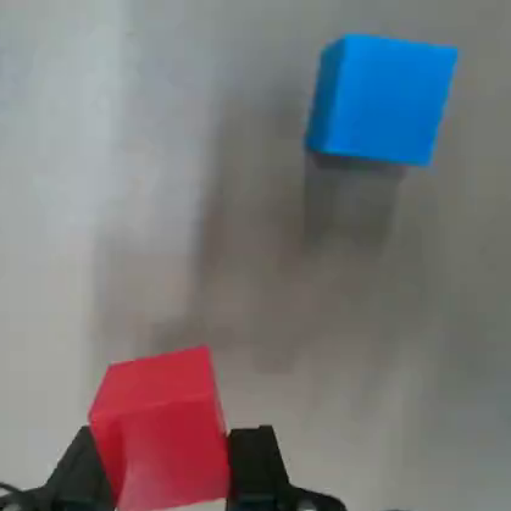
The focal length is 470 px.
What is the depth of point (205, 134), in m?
0.184
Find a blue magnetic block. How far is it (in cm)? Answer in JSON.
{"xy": [381, 94], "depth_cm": 14.6}
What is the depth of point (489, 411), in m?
0.224
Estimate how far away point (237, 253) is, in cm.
19.9
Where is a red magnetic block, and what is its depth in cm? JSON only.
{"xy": [156, 414], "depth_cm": 11.8}
